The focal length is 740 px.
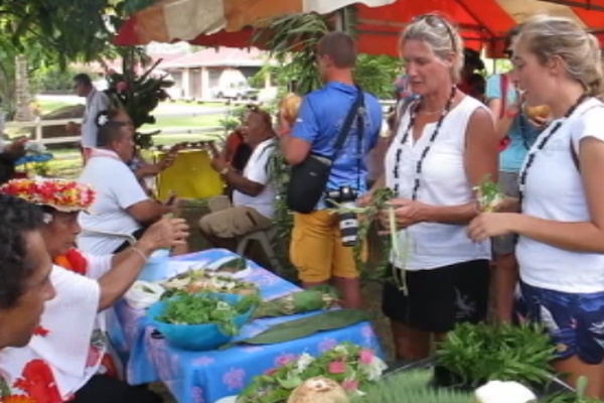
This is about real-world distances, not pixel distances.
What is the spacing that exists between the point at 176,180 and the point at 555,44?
695 cm

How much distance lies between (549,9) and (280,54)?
2.64m

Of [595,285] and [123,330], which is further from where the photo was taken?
[123,330]

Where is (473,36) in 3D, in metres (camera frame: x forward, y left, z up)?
(7.80, -1.80, 1.73)

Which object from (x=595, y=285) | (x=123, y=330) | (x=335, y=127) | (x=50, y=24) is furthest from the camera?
(x=50, y=24)

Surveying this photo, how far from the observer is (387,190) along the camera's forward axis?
2504 mm

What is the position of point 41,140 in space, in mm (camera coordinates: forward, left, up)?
(17125, 6004, 1405)

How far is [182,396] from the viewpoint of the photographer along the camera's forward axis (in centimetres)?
239

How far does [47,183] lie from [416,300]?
1.39 metres

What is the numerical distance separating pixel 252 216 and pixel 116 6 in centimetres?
386

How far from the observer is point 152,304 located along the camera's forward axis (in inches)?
114

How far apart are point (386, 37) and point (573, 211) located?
5.02m

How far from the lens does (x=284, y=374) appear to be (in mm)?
1999

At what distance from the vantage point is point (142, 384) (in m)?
3.05

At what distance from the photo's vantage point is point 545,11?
624 cm

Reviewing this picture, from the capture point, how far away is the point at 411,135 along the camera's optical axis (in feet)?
8.43

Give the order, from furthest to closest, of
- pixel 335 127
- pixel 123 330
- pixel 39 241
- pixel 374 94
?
pixel 374 94, pixel 335 127, pixel 123 330, pixel 39 241

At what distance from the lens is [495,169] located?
2424 millimetres

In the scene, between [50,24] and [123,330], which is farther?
[50,24]

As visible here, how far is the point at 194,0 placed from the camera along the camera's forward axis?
15.8 ft

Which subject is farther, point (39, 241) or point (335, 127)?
point (335, 127)

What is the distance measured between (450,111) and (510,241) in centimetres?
165

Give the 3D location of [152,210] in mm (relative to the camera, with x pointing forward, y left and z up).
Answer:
(4035, 813, -47)
